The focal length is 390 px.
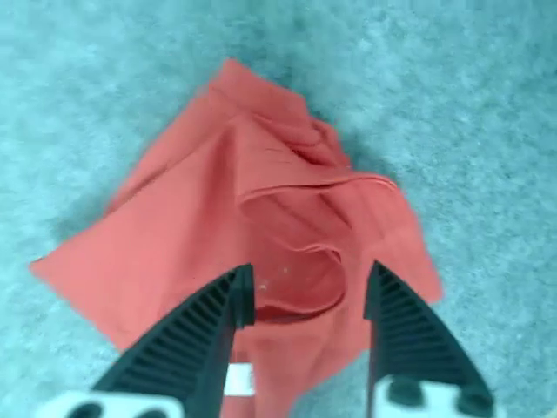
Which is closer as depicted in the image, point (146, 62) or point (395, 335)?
point (395, 335)

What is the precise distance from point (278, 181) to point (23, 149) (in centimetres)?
12.9

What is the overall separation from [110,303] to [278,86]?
0.131m

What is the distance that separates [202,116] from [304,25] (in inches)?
2.35

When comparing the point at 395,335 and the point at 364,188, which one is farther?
the point at 364,188

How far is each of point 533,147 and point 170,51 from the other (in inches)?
6.76

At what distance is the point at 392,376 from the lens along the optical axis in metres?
0.081

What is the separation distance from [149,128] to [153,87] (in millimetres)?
19

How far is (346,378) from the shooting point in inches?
8.55

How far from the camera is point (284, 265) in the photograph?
18.8cm

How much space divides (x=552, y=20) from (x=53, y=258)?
246mm

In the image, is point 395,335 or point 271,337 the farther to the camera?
point 271,337

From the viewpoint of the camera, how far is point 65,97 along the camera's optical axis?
18.5cm

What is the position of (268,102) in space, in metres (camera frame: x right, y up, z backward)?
(-0.001, 0.047, -0.180)

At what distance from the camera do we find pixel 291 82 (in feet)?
0.589

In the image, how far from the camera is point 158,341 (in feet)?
0.312

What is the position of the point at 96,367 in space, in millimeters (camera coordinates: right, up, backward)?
(-98, -90, -223)

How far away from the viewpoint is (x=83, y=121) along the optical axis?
0.188m

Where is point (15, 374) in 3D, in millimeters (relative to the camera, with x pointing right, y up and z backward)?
(-147, -96, -227)

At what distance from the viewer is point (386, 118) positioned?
183mm

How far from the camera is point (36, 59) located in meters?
0.181
